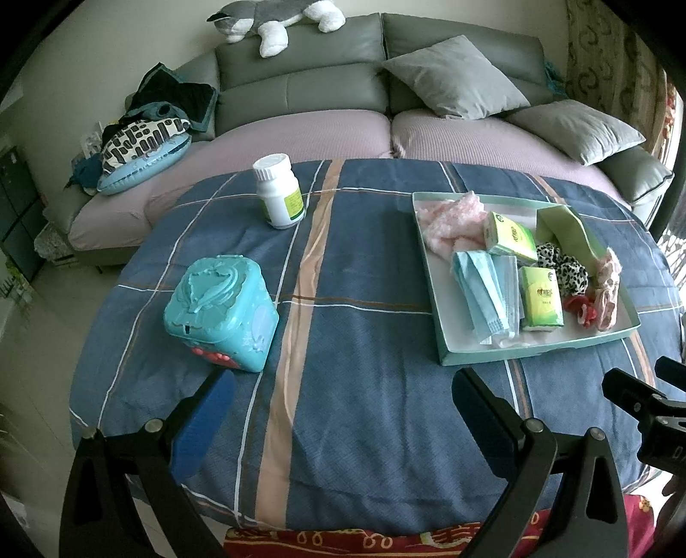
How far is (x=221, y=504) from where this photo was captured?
0.151 meters

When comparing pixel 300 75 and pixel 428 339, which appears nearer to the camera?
pixel 428 339

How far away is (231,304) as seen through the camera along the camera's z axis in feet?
0.598

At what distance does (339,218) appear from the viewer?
1.168 ft

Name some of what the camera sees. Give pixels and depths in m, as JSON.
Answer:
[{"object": "bottle", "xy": [279, 191], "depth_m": 0.321}, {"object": "box", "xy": [221, 307], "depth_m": 0.182}]

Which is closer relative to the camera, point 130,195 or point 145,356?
point 145,356

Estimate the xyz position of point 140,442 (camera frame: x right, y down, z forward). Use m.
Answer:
(-0.060, 0.044, 0.052)

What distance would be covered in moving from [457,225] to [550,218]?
0.157 metres

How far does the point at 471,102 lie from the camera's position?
60.3cm

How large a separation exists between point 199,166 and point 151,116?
48.8 centimetres

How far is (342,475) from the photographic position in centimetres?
16.4

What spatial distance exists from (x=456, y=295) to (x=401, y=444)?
156mm

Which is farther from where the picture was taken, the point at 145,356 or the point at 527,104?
the point at 527,104

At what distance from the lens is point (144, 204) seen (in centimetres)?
66.4

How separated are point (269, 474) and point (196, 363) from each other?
13.9 centimetres

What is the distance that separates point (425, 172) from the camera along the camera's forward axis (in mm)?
424

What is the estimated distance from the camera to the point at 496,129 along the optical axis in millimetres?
576

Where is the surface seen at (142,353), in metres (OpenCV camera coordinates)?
(-0.244, 0.071, 0.249)
